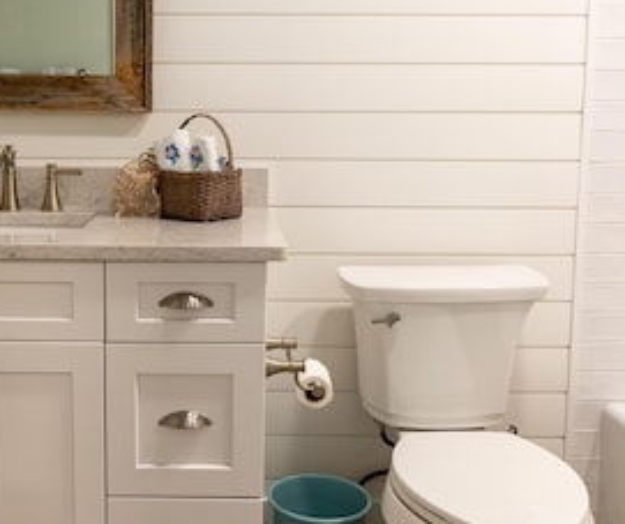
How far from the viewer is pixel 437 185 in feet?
6.74

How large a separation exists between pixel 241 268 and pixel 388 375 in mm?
526

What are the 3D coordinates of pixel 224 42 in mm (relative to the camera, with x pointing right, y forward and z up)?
(-222, 1989, 559)

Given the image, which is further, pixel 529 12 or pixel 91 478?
pixel 529 12

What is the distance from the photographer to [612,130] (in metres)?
2.04

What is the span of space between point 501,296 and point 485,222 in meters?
0.28

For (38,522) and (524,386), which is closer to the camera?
(38,522)

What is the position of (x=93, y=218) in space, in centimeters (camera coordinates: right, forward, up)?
(-55, 200, 11)

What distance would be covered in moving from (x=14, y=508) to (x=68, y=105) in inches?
37.3

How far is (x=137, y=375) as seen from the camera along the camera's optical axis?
63.1 inches

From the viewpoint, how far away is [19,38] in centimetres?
196

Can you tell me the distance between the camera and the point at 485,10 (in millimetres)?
1974

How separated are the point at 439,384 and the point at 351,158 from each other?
0.60 m

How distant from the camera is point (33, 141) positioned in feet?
6.65

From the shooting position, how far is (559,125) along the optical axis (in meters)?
2.03

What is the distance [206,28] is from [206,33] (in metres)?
0.01

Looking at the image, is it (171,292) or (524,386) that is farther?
(524,386)

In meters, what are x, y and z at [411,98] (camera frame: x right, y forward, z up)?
(0.25, 2.02, 0.42)

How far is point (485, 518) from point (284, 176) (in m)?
0.98

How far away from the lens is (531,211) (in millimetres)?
2072

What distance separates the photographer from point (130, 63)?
197cm
